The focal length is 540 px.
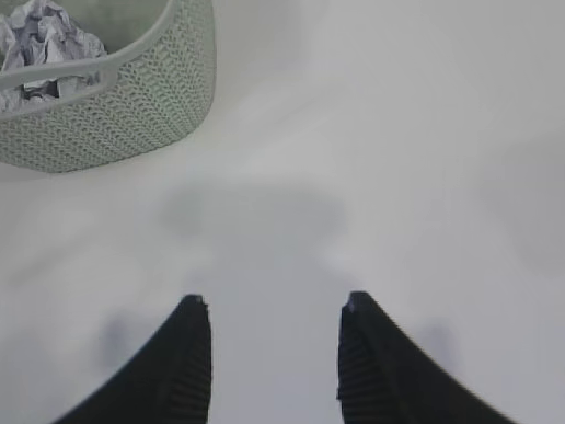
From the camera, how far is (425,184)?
0.888 feet

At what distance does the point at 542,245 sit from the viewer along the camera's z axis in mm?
248

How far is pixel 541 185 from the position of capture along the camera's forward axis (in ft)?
0.850

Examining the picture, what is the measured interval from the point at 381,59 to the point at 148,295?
18.3 cm

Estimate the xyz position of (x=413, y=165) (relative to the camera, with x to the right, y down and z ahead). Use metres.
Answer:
(0.067, -0.024, 0.276)

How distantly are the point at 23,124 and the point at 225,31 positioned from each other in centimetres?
14.4

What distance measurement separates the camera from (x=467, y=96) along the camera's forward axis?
285mm

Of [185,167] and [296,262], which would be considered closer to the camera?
[296,262]

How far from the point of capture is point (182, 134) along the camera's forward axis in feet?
0.988

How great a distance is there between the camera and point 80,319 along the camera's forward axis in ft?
0.917

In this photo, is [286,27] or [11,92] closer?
[11,92]

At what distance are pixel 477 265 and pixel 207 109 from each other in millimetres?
166

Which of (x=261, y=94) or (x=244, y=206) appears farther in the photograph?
(x=261, y=94)

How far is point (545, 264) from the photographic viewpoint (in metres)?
0.245

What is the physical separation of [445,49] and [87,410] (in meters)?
0.279

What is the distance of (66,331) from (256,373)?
104 millimetres

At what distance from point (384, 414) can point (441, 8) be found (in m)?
0.284

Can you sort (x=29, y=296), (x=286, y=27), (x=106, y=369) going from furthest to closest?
(x=286, y=27) → (x=29, y=296) → (x=106, y=369)

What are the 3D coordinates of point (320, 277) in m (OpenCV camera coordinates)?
(0.018, 0.032, 0.263)

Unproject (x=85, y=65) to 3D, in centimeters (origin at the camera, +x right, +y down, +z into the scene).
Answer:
(-8.0, -6.0, 21.8)

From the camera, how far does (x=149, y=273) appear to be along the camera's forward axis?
28.2 centimetres

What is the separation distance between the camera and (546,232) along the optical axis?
250mm

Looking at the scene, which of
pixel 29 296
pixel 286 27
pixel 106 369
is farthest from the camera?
pixel 286 27
